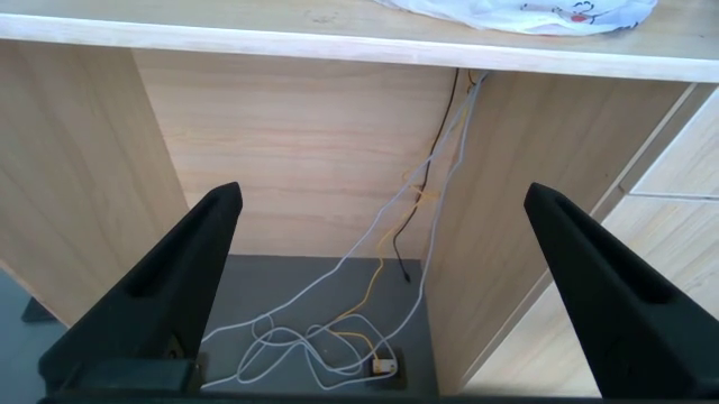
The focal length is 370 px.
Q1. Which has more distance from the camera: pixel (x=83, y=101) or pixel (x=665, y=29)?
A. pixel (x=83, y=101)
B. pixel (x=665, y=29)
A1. A

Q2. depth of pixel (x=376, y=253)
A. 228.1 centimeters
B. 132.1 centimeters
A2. B

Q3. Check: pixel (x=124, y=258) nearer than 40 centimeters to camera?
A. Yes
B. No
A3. B

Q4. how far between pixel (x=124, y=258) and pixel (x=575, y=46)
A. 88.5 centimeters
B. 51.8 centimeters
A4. A

